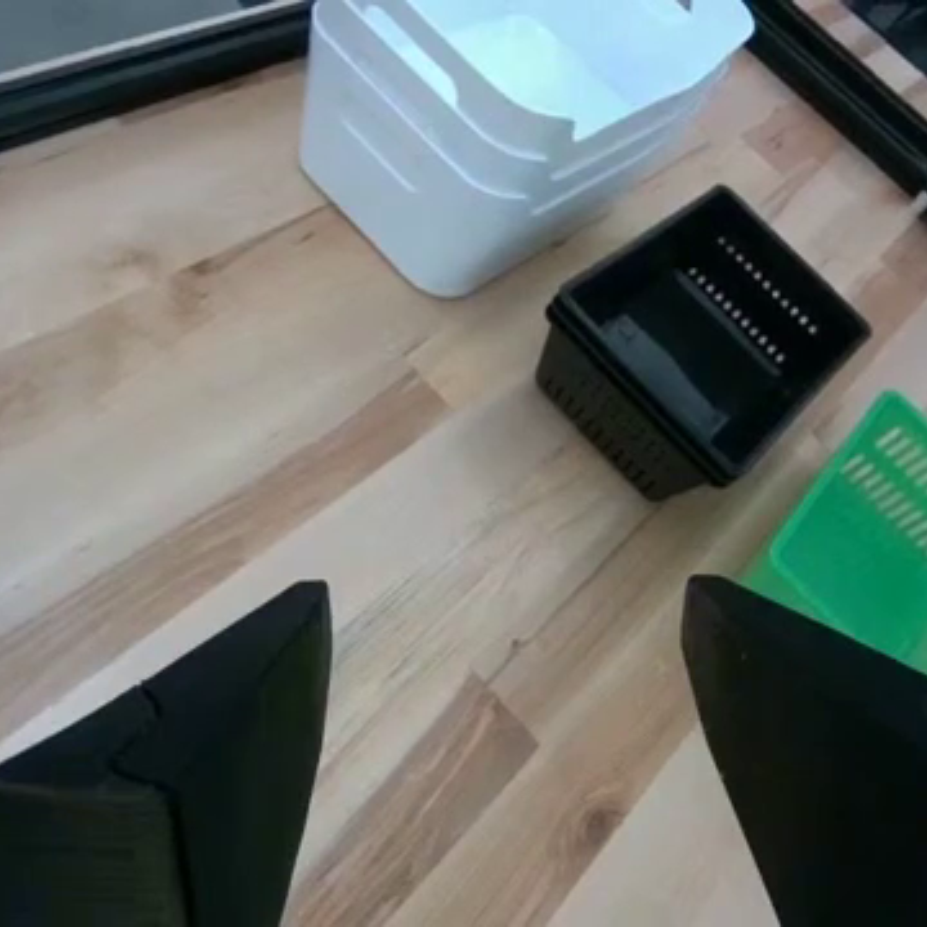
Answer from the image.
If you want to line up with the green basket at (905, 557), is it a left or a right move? Right, that's it.
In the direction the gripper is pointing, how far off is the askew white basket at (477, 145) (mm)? Looks like 277 mm.
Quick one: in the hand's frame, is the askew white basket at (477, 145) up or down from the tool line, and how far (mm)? It's 65 mm up.
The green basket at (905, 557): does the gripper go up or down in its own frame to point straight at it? The gripper should go down.
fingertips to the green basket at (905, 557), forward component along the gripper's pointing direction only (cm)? 32.2 cm ahead.
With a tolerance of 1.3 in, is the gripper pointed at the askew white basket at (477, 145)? No
